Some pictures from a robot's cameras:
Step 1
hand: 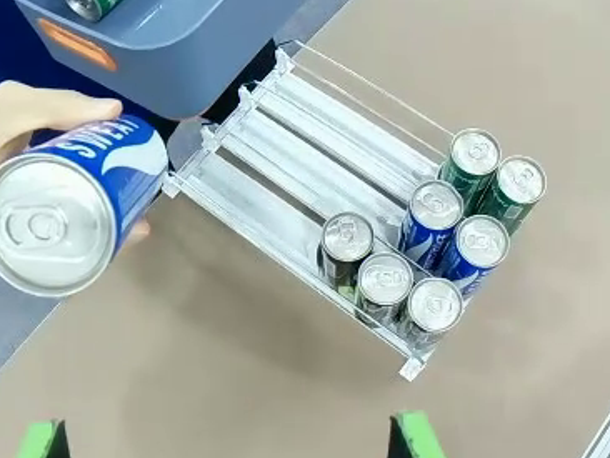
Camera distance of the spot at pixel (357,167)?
0.733m

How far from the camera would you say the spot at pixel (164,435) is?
0.631m

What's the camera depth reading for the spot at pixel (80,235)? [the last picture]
0.269m

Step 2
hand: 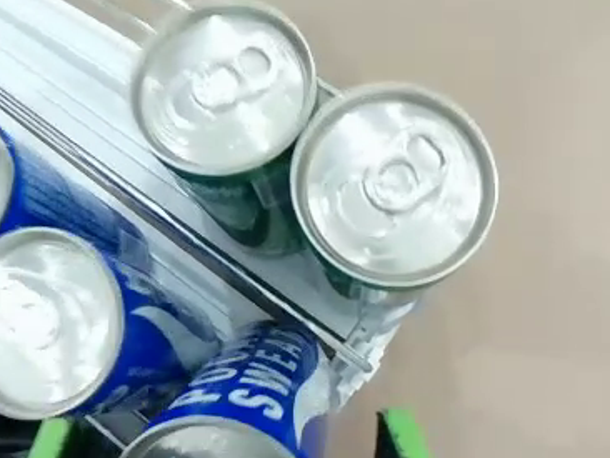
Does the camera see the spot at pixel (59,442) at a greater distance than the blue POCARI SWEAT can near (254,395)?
no

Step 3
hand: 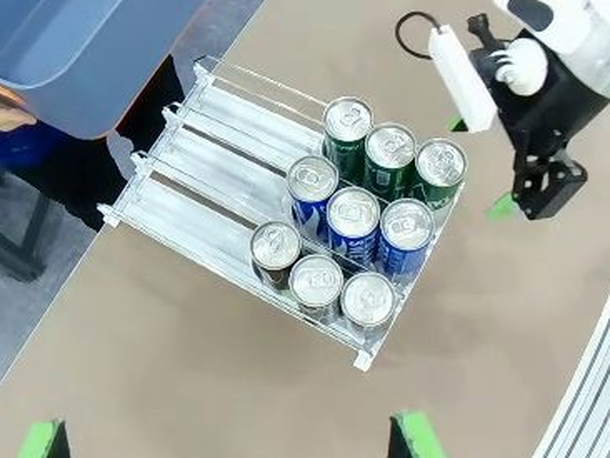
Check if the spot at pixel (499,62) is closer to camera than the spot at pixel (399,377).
yes

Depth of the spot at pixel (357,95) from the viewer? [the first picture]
0.774m

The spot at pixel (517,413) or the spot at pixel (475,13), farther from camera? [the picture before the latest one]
the spot at pixel (475,13)

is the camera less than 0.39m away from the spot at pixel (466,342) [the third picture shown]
no

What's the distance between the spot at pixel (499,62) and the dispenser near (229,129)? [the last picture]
0.449m

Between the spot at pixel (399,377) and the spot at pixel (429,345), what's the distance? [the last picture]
0.050m

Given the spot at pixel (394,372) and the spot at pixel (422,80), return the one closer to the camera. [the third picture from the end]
the spot at pixel (394,372)

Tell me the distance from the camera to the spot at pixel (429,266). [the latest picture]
0.694m

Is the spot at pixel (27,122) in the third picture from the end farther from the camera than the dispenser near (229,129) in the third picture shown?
no

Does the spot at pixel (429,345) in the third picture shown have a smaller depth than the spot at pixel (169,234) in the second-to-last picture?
no

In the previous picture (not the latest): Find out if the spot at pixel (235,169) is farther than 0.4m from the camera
no

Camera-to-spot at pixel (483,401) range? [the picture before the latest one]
0.272m

